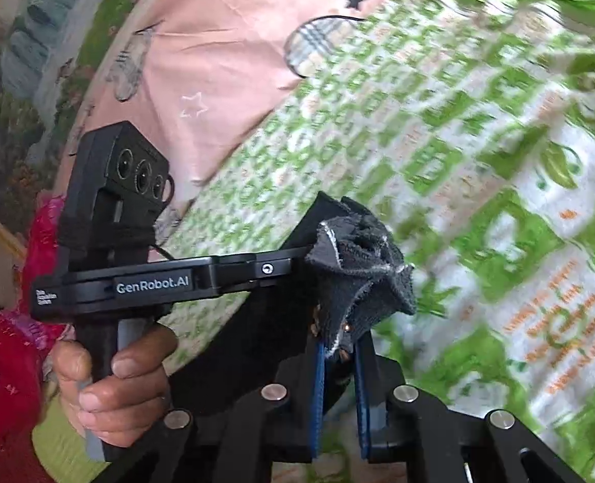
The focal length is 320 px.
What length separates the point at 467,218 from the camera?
0.137 metres

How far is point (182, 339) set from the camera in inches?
17.15

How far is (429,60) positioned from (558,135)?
24.9 centimetres

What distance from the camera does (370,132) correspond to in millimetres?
320

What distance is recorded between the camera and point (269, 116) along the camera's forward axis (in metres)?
0.569

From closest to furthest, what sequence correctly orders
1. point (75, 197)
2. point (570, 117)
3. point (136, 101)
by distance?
1. point (570, 117)
2. point (75, 197)
3. point (136, 101)

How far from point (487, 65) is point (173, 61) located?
1.898ft

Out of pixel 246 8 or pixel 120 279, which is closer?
pixel 120 279

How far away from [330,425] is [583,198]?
157mm

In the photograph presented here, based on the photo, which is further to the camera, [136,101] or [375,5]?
[136,101]

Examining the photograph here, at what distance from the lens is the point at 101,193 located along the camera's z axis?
15.2 cm

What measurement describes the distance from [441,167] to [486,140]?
3.5cm

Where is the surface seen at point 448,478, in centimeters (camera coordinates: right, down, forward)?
(2.8, 4.7, 4.4)

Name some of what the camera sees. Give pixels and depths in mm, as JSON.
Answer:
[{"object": "pants", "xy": [365, 261], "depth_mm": 109}, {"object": "pink blanket", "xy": [248, 15], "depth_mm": 488}]

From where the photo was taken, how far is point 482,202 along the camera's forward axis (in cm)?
13.3

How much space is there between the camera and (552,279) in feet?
0.273

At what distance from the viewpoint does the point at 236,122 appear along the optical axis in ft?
1.928

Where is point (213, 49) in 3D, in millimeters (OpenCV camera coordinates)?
(-175, -372, 521)
